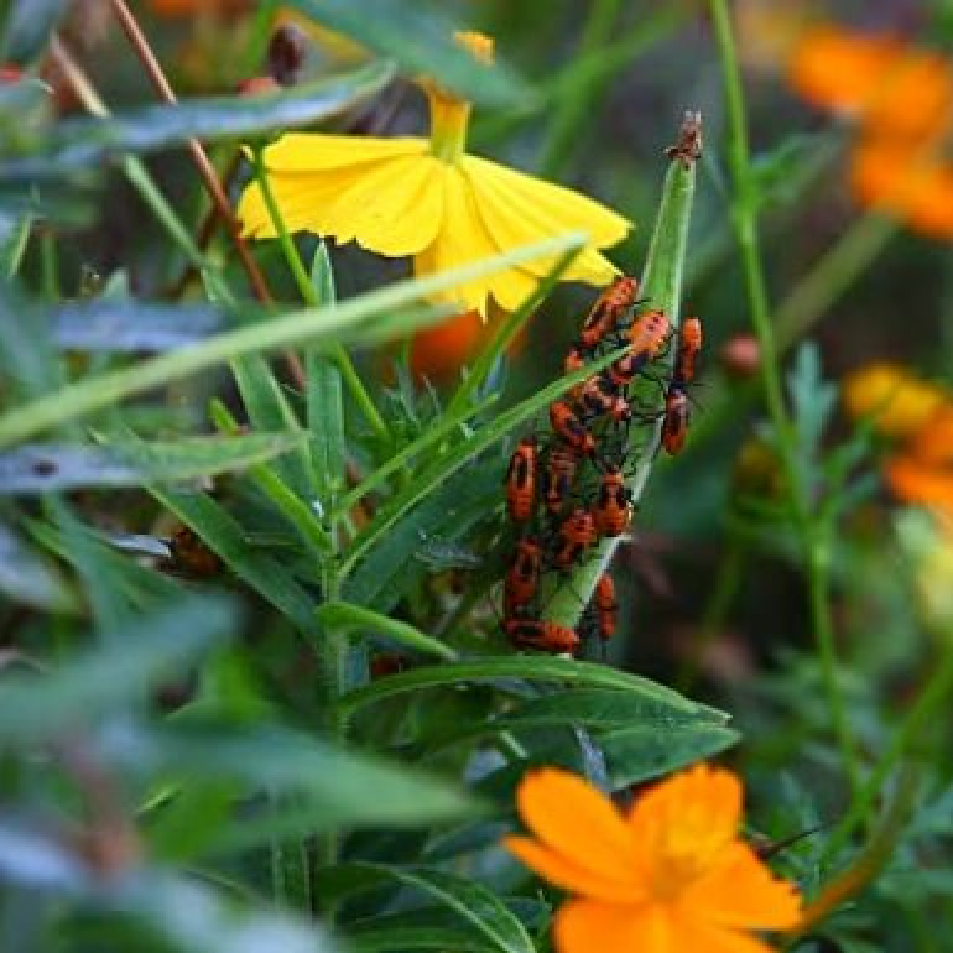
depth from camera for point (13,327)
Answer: 38.1 cm
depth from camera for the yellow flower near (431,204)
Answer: 48.1 cm
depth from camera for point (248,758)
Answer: 35.7 cm
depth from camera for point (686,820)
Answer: 43.0 cm
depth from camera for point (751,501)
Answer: 58.0 cm
